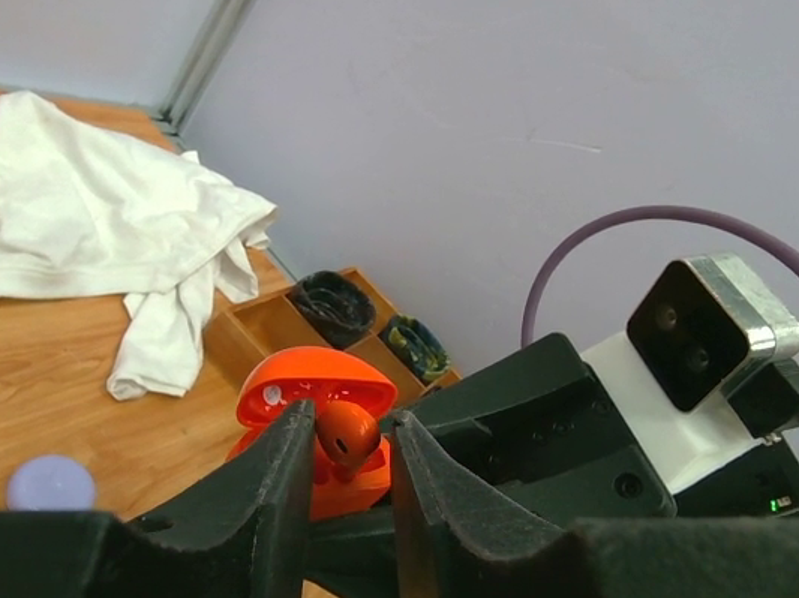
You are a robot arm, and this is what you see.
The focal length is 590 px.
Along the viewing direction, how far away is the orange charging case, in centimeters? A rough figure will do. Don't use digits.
Fifteen centimetres.
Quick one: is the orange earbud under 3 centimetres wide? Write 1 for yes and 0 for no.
1
